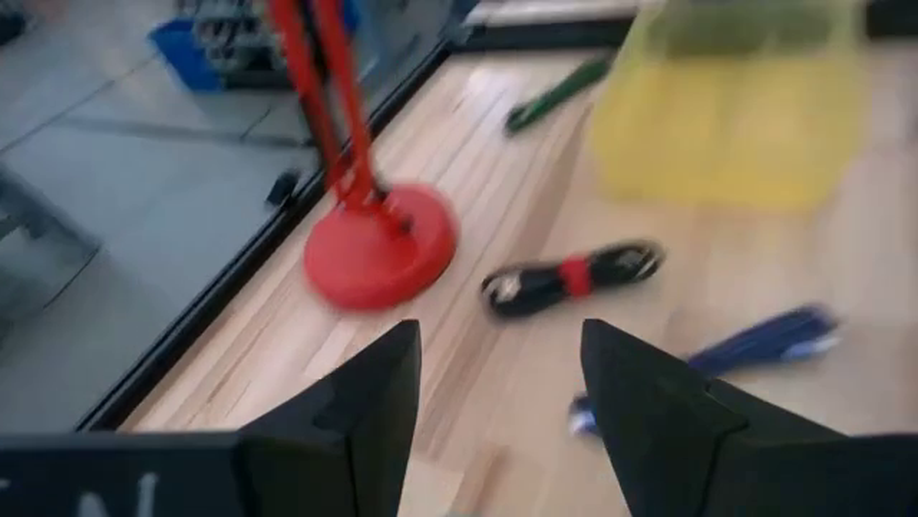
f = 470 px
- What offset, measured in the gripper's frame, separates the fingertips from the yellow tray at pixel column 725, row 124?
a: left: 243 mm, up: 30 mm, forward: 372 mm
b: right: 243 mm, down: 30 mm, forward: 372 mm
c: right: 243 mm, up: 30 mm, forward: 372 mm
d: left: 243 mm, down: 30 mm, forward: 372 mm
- c
